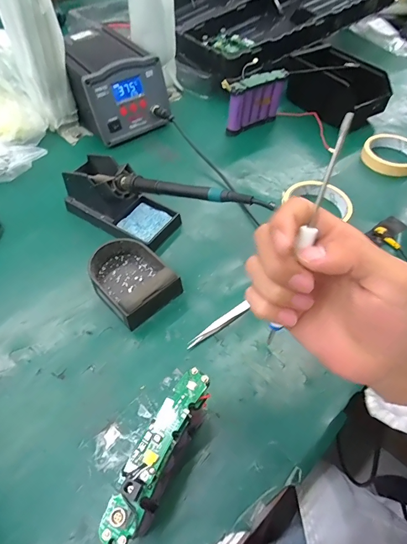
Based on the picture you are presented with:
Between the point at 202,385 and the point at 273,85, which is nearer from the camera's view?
the point at 202,385

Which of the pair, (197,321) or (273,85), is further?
(273,85)

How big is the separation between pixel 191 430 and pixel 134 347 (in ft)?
0.349

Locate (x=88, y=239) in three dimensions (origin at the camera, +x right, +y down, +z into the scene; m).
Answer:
(-0.149, -0.042, 0.455)

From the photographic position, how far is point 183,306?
405 millimetres

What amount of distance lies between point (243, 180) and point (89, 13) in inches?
27.11

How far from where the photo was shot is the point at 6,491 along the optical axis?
0.968ft

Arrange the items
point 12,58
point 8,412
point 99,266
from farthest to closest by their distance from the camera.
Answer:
1. point 12,58
2. point 99,266
3. point 8,412

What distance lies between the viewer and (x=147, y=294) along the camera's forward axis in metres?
0.372

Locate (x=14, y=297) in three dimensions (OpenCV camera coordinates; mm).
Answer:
(-221, 30, 413)

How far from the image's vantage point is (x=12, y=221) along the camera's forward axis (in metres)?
0.481

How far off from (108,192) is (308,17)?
591 mm

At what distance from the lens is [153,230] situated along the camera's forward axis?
0.452 m

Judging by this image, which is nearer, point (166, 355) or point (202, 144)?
point (166, 355)

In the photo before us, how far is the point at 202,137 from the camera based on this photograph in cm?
61.6

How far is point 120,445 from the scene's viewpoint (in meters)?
0.317

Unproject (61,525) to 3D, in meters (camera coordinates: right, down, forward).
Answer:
(-0.113, 0.203, 0.282)

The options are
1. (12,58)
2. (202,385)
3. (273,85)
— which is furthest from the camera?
(273,85)

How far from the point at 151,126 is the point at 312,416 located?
0.503 m

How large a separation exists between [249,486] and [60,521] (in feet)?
0.511

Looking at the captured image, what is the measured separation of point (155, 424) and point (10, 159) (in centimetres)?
46.1

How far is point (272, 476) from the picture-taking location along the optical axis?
11.99 inches

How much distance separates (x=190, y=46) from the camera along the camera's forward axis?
68.7 centimetres
